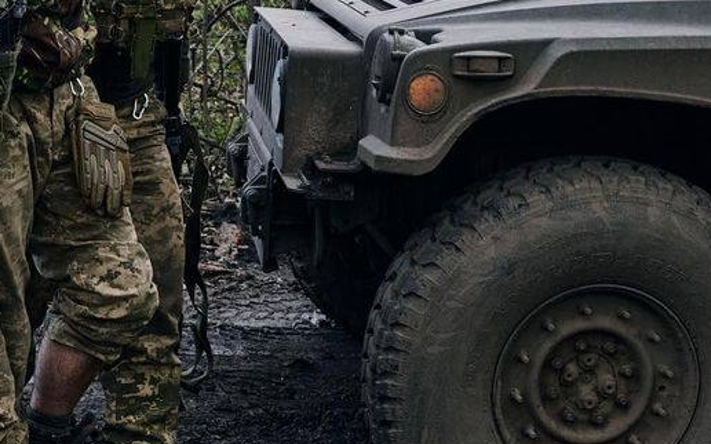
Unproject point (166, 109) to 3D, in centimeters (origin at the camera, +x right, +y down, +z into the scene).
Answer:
(-51, -30, 387)

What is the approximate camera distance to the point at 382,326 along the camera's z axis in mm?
3178

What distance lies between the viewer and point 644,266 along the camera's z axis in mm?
3177

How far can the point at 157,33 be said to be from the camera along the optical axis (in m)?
3.69

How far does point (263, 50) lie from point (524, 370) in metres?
1.25

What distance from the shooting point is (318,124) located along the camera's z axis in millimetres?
3307

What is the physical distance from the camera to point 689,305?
320 cm

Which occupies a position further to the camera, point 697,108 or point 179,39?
point 179,39

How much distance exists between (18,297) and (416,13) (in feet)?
3.73

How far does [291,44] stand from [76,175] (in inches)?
23.2

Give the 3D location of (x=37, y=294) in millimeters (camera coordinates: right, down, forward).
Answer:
(-743, 170, 3380)

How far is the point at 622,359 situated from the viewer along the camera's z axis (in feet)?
10.8

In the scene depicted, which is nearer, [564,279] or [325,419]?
[564,279]

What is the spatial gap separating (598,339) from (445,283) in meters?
0.40

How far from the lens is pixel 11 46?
2923mm

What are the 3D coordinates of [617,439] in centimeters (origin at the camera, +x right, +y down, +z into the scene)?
(58, 48, 330)

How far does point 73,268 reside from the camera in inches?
128

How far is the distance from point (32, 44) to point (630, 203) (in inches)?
52.5

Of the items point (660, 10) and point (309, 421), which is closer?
point (660, 10)

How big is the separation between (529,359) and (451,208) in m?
0.37

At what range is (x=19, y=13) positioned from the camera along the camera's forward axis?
291cm
